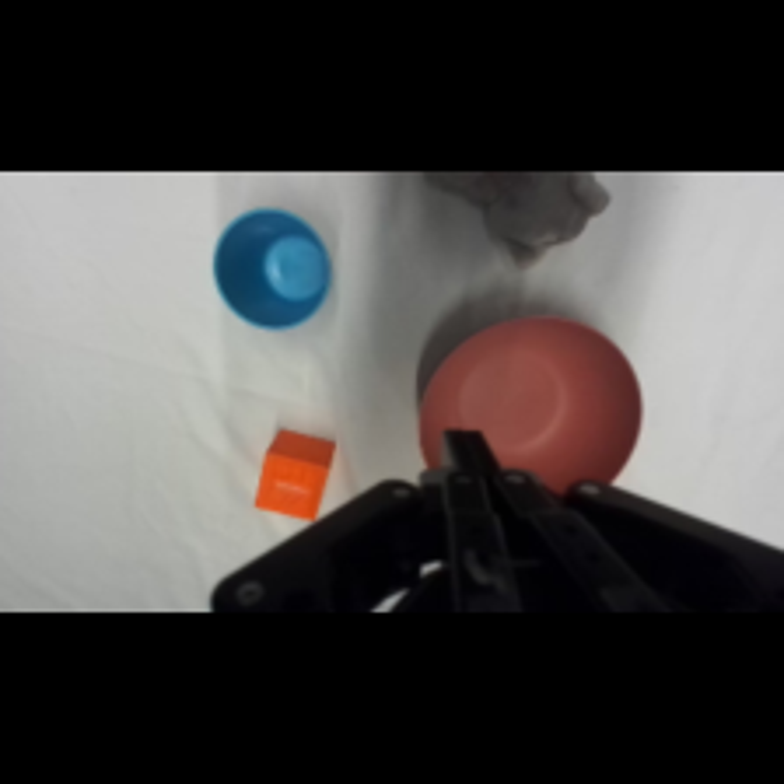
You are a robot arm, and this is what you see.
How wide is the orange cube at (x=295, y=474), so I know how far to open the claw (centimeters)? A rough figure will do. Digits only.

6

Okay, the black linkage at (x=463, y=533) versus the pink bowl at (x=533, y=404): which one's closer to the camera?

black linkage

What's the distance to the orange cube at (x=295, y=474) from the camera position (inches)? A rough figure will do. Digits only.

14

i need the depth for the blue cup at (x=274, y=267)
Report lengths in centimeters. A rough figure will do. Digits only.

36

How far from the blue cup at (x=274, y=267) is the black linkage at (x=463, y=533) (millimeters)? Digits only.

321

